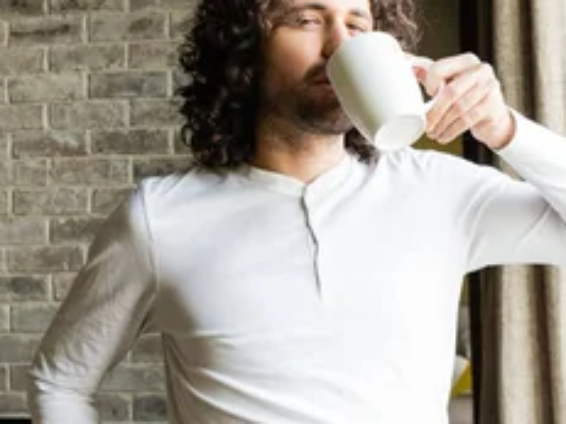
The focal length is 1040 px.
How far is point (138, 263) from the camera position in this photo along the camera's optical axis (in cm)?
123

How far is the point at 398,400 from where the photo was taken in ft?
3.79

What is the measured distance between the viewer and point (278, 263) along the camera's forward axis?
1.17 m

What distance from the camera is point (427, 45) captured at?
2448 millimetres

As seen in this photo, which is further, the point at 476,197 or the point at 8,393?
the point at 8,393

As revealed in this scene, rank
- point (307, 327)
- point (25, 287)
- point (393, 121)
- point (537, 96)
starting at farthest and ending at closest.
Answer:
point (25, 287), point (537, 96), point (307, 327), point (393, 121)

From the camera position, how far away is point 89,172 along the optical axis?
2.44 meters

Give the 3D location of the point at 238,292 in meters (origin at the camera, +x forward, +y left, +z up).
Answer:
(1.16, 0.05, -0.09)

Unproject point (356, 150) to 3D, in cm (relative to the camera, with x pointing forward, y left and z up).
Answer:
(128, -9, 8)

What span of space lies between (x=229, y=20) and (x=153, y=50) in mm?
1113

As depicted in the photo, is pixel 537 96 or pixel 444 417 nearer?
pixel 444 417

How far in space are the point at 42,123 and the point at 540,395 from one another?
52.3 inches

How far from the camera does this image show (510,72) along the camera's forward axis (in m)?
1.77

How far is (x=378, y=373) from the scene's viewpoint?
115 cm

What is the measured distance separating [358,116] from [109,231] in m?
0.41

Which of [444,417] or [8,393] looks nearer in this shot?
[444,417]

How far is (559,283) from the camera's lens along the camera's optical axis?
1694 mm

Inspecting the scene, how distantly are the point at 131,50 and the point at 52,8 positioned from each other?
0.22 meters

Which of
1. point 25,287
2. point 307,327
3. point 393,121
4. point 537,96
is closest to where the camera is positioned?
point 393,121

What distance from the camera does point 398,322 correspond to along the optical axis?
3.80ft

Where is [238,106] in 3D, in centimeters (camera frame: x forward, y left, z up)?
(128, 5, 13)

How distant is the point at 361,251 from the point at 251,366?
18 cm

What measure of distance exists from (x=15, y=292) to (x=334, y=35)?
5.05 ft
